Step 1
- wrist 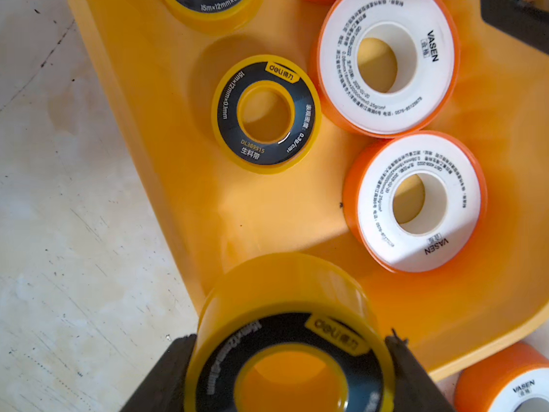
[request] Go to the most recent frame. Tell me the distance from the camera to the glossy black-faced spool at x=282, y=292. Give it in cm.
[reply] 7.4
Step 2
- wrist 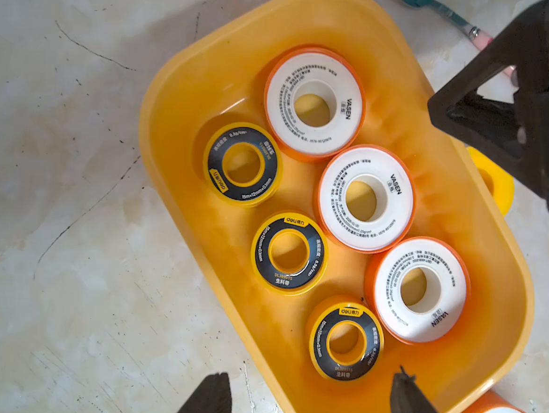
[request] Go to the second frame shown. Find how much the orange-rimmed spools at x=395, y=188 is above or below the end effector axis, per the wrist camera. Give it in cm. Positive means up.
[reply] 0.5
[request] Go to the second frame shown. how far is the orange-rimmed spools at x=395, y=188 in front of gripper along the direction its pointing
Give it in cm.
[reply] 14.3
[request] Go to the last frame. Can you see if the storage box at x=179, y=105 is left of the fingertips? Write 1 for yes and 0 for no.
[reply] 1
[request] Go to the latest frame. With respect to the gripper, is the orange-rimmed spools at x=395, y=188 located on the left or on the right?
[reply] right
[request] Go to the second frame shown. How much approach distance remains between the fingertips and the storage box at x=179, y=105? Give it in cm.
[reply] 13.4
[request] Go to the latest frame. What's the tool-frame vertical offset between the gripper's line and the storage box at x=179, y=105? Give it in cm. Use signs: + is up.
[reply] 5.9
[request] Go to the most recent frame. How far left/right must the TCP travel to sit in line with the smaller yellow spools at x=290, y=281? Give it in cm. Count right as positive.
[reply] -0.8
